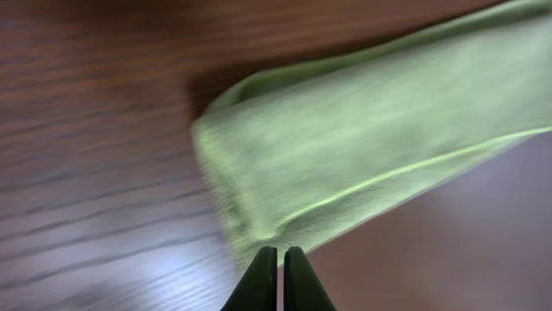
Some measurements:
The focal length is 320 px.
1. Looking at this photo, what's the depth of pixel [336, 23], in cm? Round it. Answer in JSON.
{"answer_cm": 18}
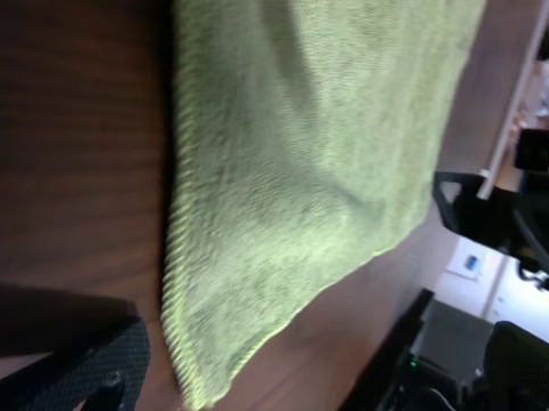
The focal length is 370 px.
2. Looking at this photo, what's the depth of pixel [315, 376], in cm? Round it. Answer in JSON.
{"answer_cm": 24}
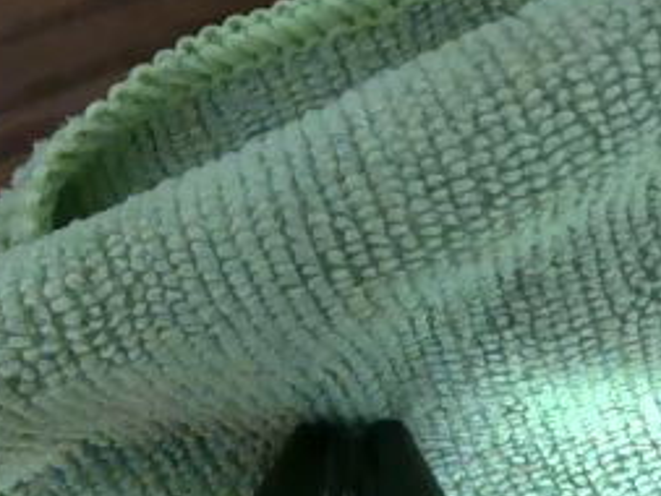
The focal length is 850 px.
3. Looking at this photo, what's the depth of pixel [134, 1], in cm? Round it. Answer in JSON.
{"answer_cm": 8}
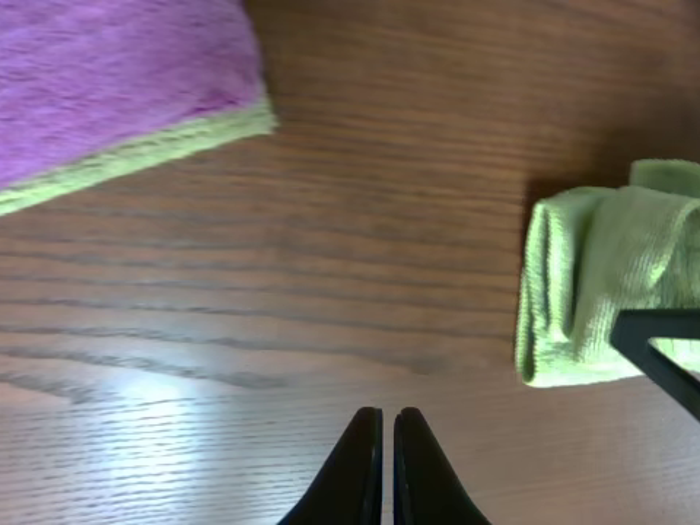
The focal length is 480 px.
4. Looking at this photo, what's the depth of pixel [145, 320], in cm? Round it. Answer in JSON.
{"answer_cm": 22}
